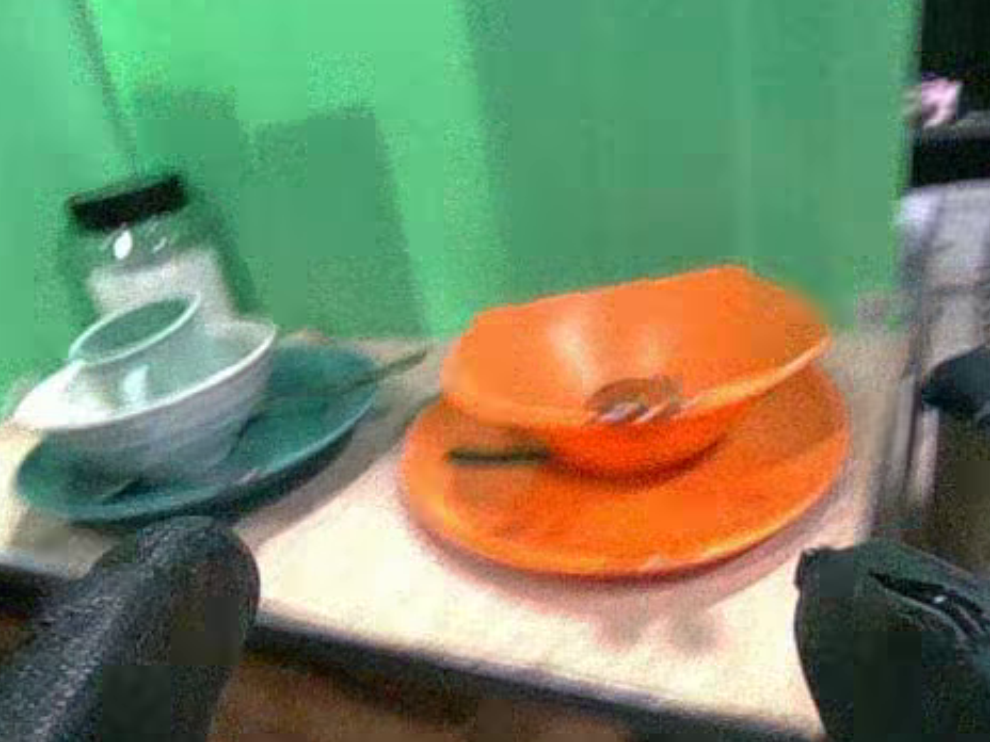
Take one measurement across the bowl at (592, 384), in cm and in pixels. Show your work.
Physical size ≈ 15.9 cm
Endpoints: (461, 409), (826, 342)
Apparent size = sqrt((826 - 461)^2 + (409 - 342)^2) = 371 px
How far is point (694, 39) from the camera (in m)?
0.471
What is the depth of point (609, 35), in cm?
49.0
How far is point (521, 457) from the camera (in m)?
0.434
